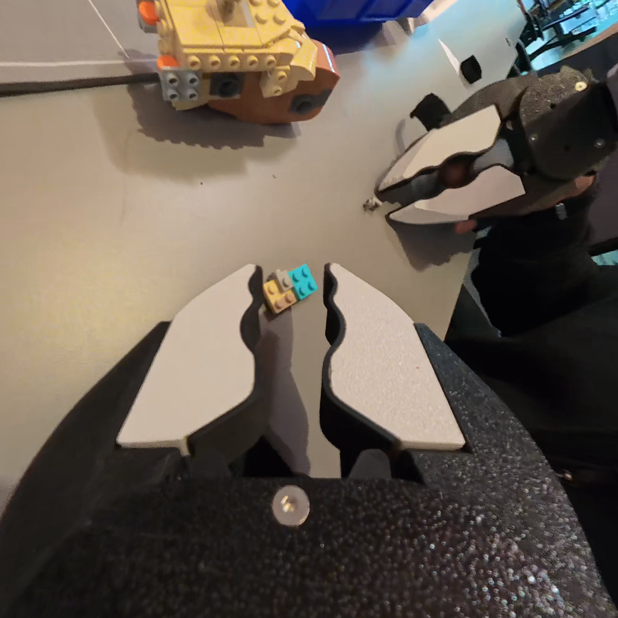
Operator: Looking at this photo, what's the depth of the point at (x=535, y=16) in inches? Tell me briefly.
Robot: The estimated depth of the point at (x=535, y=16) from the camera is 124.7 inches.
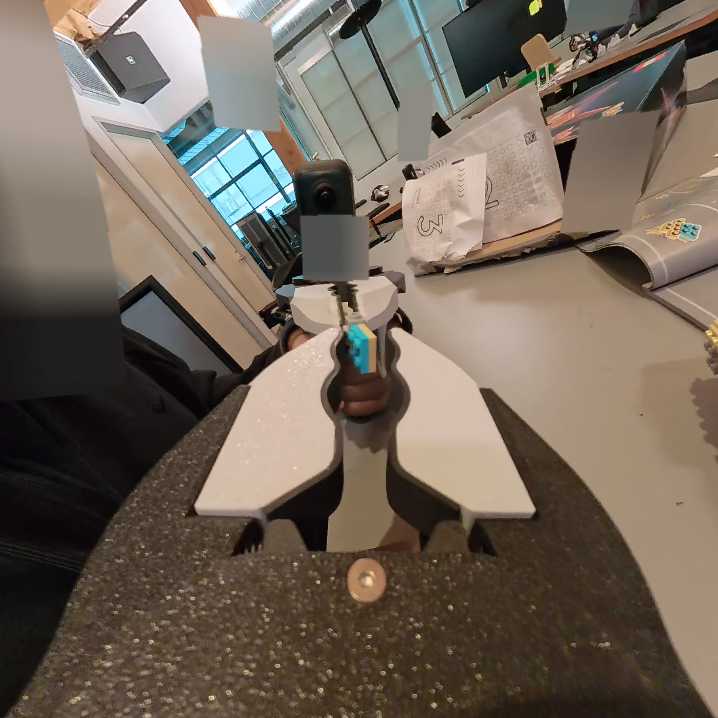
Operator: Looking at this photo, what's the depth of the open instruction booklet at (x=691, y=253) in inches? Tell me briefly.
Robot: The estimated depth of the open instruction booklet at (x=691, y=253) from the camera is 7.8 inches.
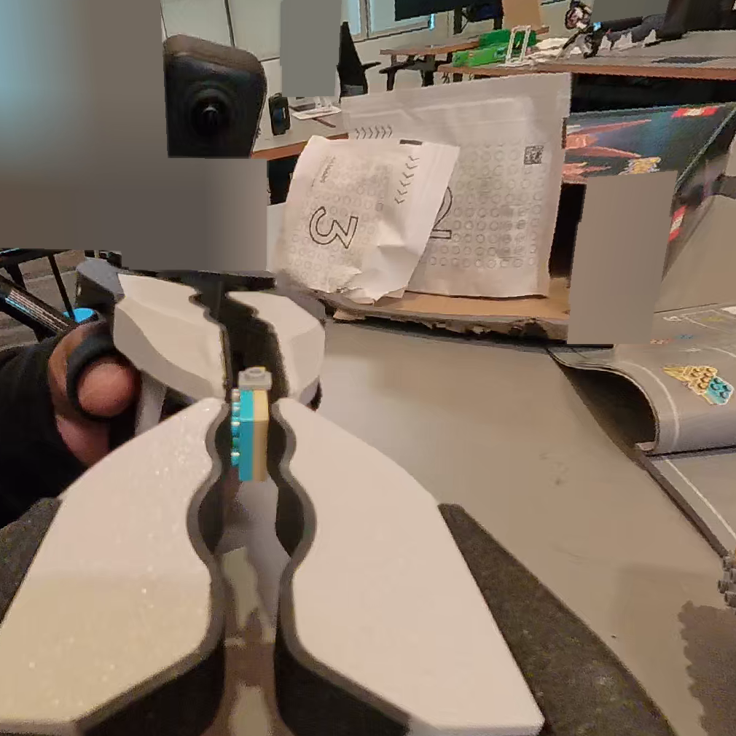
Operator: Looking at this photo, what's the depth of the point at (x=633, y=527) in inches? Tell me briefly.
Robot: The estimated depth of the point at (x=633, y=527) from the camera is 10.6 inches.
